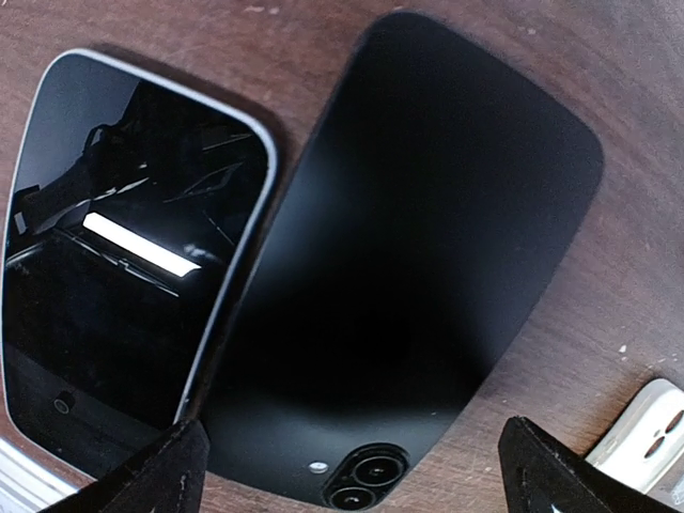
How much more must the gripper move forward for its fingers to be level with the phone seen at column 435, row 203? 1.7 centimeters.
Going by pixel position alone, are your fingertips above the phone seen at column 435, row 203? No.
